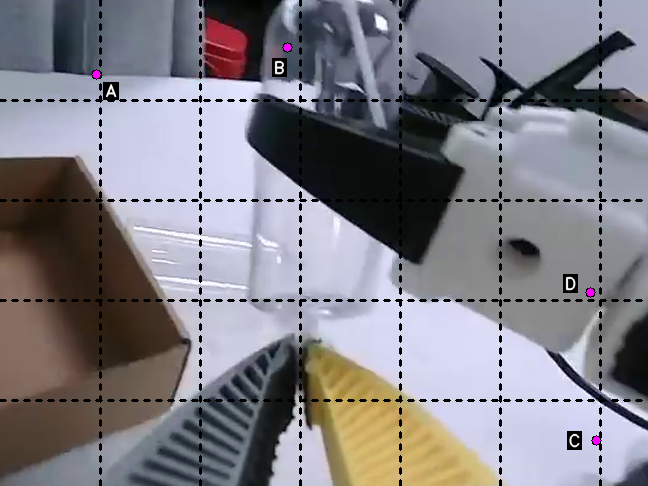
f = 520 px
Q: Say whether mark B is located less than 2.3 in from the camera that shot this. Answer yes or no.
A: No.
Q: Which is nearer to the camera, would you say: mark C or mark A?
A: Mark C.
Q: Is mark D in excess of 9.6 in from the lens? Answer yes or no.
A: No.
